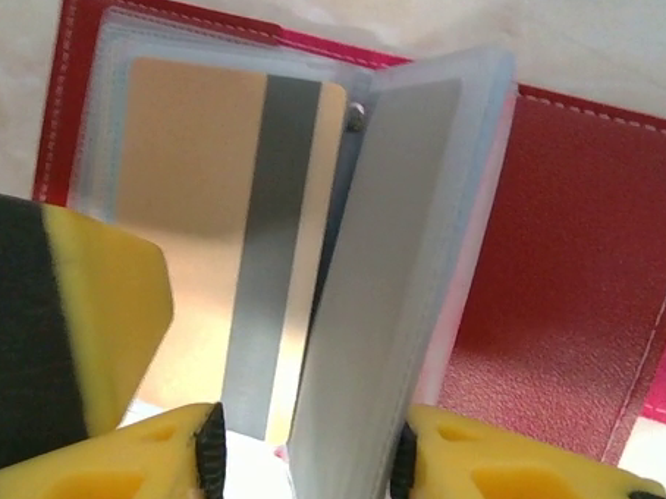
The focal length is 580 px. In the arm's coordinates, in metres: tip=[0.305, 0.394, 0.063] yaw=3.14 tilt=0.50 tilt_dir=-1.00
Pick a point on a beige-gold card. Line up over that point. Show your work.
Beige-gold card: pixel (179, 192)
Spot straight below the gripper: (335, 391)
Gap right in the picture ≈ -0.042 m
Gap up in the picture ≈ 0.039 m
Picture right, in the arm's axes = (cos(yaw), sin(yaw)) = (cos(3.14), sin(3.14)) = (-1.000, 0.002)
Picture up, in the arm's axes = (-sin(yaw), cos(yaw)) = (-0.002, -1.000)
Move = gap right * picture right + gap up * picture up = -0.042 * (-1.000, 0.002) + 0.039 * (-0.002, -1.000) = (0.042, -0.039) m
Goal = tip + move = (0.305, 0.394) + (0.042, -0.039) = (0.347, 0.355) m
Length of the move = sqrt(0.042^2 + (-0.039)^2) = 0.057 m
Lined up before moving (within 0.02 m)? 0.057 >= 0.02, so no
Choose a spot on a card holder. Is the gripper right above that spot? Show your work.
Card holder: pixel (583, 266)
Spot straight below the gripper: (335, 391)
Gap right in the picture ≈ 0.049 m
Gap up in the picture ≈ 0.022 m
Picture right, in the arm's axes = (cos(yaw), sin(yaw)) = (cos(3.14), sin(3.14)) = (-1.000, 0.002)
Picture up, in the arm's axes = (-sin(yaw), cos(yaw)) = (-0.002, -1.000)
Move = gap right * picture right + gap up * picture up = 0.049 * (-1.000, 0.002) + 0.022 * (-0.002, -1.000) = (-0.049, -0.022) m
Goal = tip + move = (0.305, 0.394) + (-0.049, -0.022) = (0.256, 0.372) m
Length of the move = sqrt((-0.049)^2 + (-0.022)^2) = 0.054 m
Lined up (within 0.02 m)? 0.054 >= 0.02, so no
